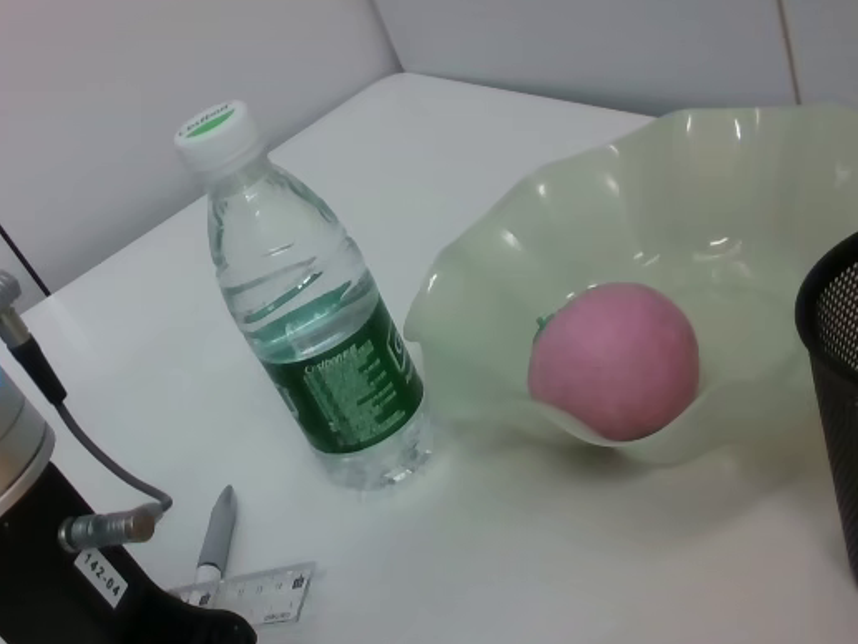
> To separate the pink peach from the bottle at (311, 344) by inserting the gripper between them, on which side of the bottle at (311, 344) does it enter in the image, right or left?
Right
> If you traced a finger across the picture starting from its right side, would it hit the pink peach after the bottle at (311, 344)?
No
